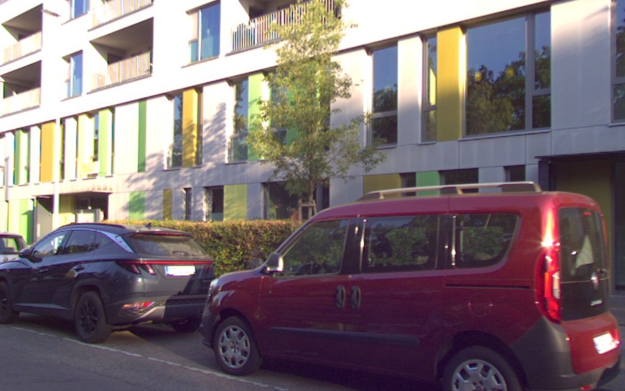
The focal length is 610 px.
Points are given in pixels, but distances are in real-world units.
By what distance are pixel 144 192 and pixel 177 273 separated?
1736 centimetres

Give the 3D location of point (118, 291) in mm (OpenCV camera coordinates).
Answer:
(-2549, 1220, 7910)

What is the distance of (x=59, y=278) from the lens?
877cm

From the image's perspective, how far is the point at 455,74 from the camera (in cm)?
1632

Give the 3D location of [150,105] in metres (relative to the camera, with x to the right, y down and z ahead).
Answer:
(-6.60, -3.58, 24.84)

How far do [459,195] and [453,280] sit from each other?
2.23 feet

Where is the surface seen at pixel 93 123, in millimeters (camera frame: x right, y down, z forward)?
(-10311, -3286, 28490)

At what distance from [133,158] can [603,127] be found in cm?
1811

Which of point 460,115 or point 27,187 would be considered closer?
point 460,115

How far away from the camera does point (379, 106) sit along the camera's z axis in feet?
59.1

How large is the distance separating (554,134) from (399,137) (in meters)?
4.15

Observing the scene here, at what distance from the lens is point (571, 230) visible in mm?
4614

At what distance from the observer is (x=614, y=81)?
1415 centimetres

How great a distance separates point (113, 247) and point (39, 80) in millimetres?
30532

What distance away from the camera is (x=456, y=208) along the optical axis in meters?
5.13

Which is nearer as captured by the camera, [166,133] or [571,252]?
[571,252]

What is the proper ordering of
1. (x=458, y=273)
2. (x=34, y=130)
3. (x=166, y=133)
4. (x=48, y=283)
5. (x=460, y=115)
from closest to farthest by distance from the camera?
(x=458, y=273) < (x=48, y=283) < (x=460, y=115) < (x=166, y=133) < (x=34, y=130)

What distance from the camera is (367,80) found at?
18.4 metres

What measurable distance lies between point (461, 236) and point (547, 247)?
689mm

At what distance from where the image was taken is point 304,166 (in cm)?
1623

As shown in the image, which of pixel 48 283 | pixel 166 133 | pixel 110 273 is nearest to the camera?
pixel 110 273

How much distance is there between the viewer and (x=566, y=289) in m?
4.60
